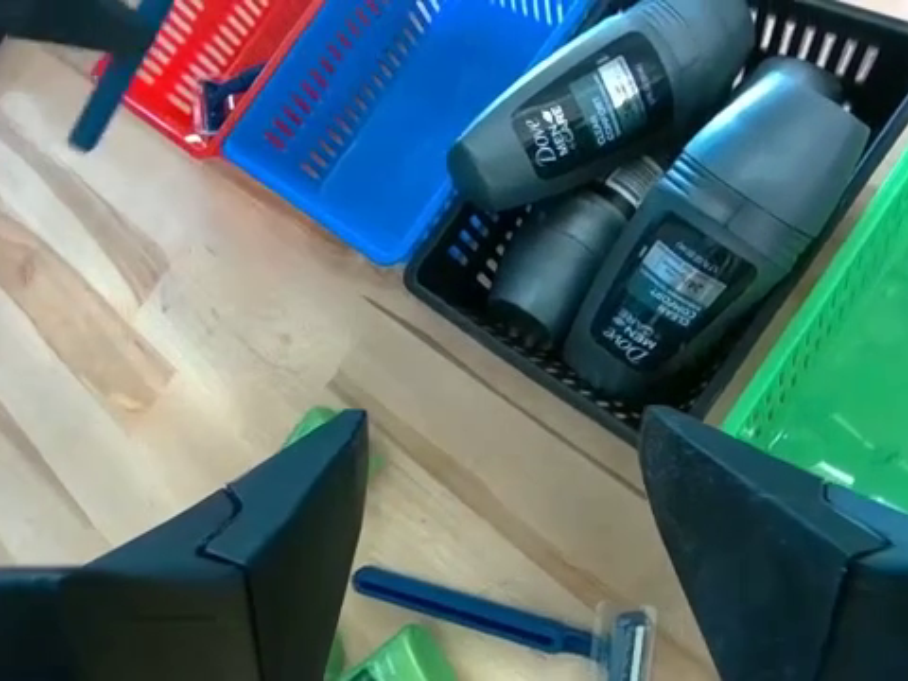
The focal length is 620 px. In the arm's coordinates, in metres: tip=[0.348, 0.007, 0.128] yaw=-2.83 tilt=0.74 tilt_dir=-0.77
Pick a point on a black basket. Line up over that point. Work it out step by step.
Black basket: pixel (888, 55)
Where the gripper would land: (631, 482)
Gap right in the image: about 0.095 m
Gap up in the image: about 0.128 m
Image right, in the arm's axes = (cos(yaw), sin(yaw)) = (cos(-2.83), sin(-2.83)) = (-0.952, -0.307)
Image up, in the arm's axes = (-sin(yaw), cos(yaw)) = (0.307, -0.952)
Move = gap right * image right + gap up * image up = 0.095 * (-0.952, -0.307) + 0.128 * (0.307, -0.952) = (-0.051, -0.151) m
Target = tip + move = (0.348, 0.007) + (-0.051, -0.151) = (0.297, -0.144) m
Length of the move = sqrt((-0.051)^2 + (-0.151)^2) = 0.159 m
Lined up before the move (within 0.02 m)? 0.159 >= 0.02, so no
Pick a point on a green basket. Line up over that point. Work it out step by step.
Green basket: pixel (905, 398)
Where the gripper would land: (631, 482)
Gap right in the image: about 0.092 m
Gap up in the image: about 0.026 m
Image right, in the arm's axes = (cos(yaw), sin(yaw)) = (cos(-2.83), sin(-2.83)) = (-0.952, -0.307)
Image up, in the arm's axes = (-sin(yaw), cos(yaw)) = (0.307, -0.952)
Move = gap right * image right + gap up * image up = 0.092 * (-0.952, -0.307) + 0.026 * (0.307, -0.952) = (-0.080, -0.053) m
Target = tip + move = (0.348, 0.007) + (-0.080, -0.053) = (0.268, -0.046) m
Length of the move = sqrt((-0.080)^2 + (-0.053)^2) = 0.096 m
Lined up before the move (within 0.02 m)? 0.096 >= 0.02, so no
